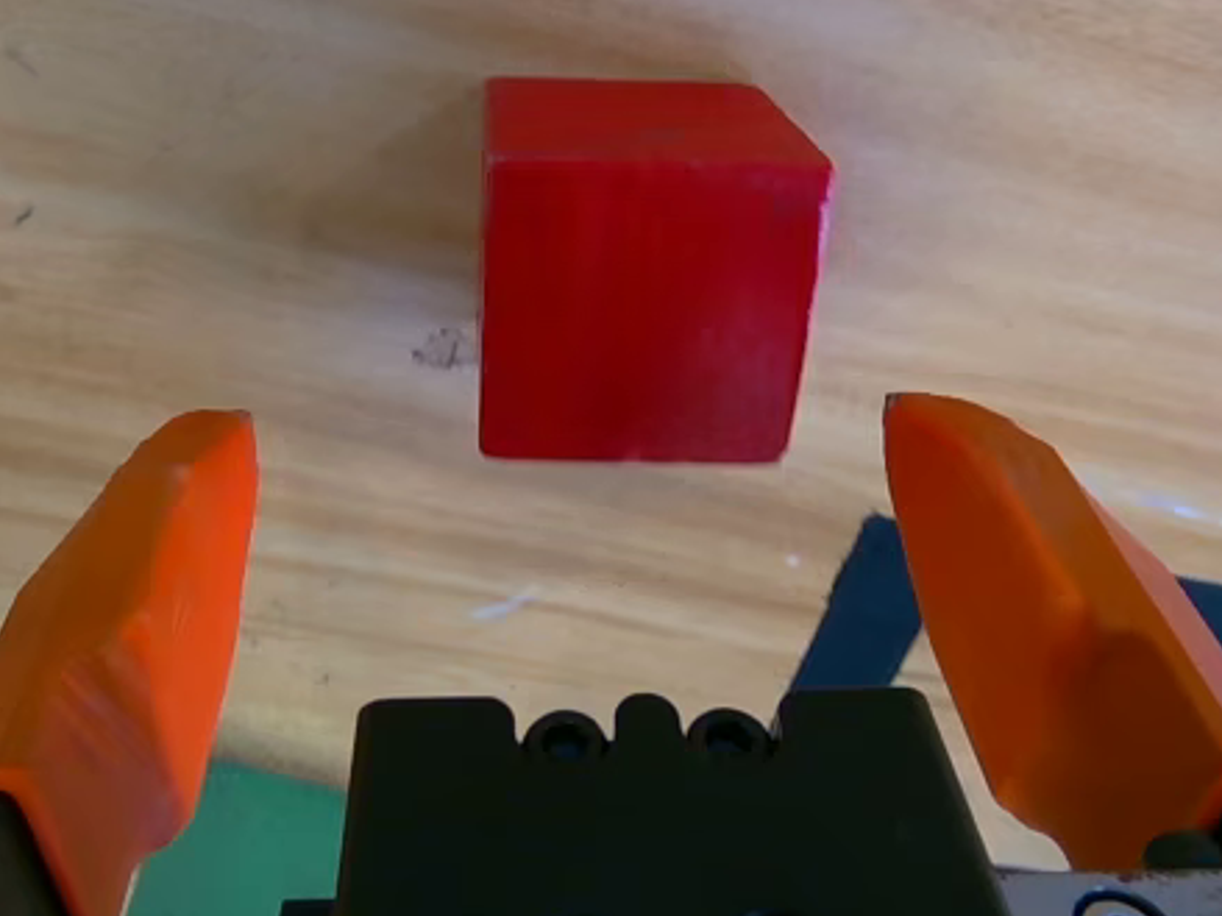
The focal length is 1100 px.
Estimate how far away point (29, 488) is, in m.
0.19
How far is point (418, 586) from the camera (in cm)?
20.1
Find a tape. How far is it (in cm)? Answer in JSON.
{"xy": [869, 597], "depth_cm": 20.4}
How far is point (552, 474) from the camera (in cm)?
19.0
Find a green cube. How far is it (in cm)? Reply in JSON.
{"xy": [243, 847], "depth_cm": 20.7}
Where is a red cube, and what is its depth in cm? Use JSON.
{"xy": [647, 277], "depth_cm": 12.9}
